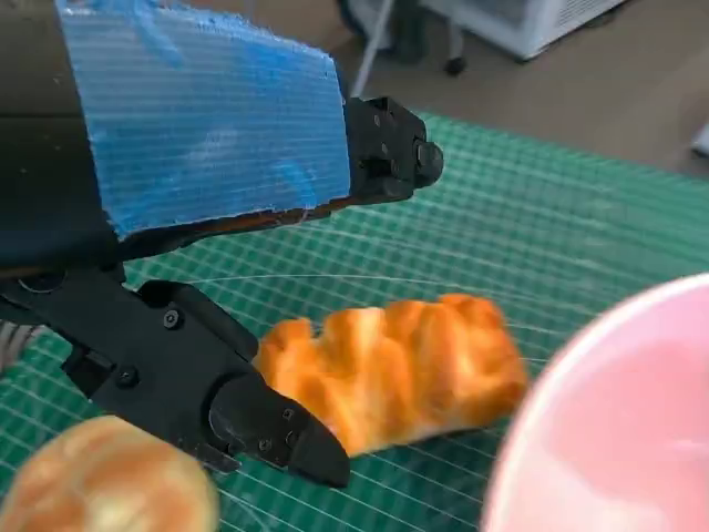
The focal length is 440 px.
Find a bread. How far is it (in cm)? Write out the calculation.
Pixel: (407, 371)
Opposite edges: (376, 308), (407, 442)
Size in the image = √((407 - 376)² + (442 - 308)²) = 138 px
Actual size ≈ 5.5 cm
Depth = focal length · actual size / size in the image = 440 · 5.5 / 138 = 17.5 cm
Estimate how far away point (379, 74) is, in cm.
114.8
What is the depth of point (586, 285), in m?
0.232
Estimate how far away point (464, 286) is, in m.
0.235
